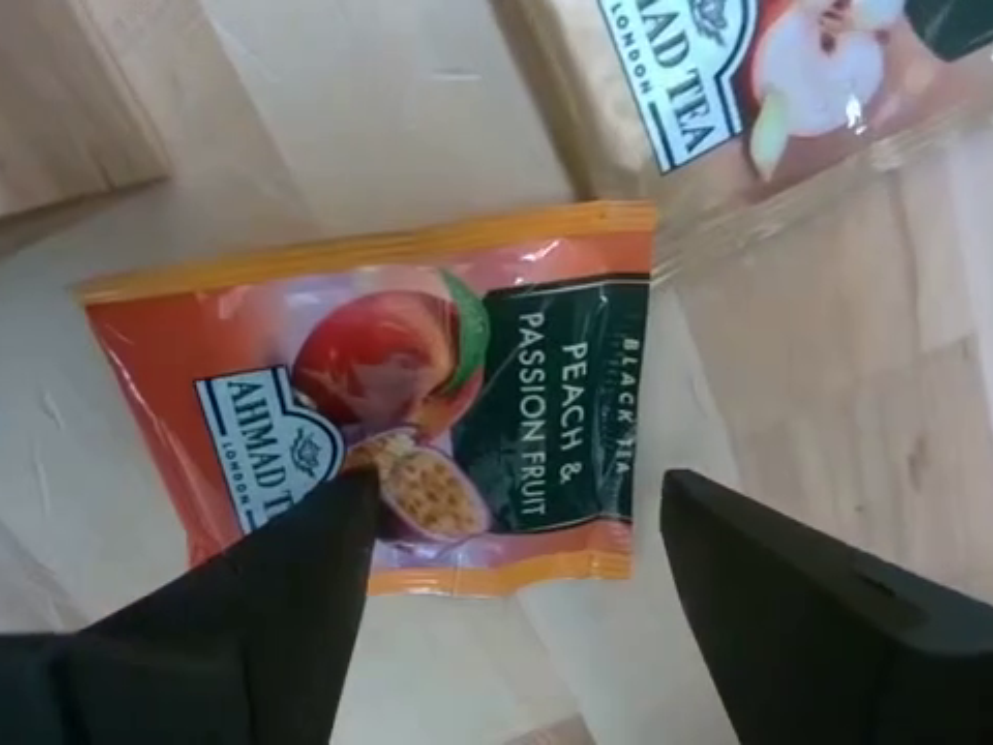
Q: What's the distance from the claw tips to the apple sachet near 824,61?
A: 72 mm
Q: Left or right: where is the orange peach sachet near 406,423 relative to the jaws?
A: left
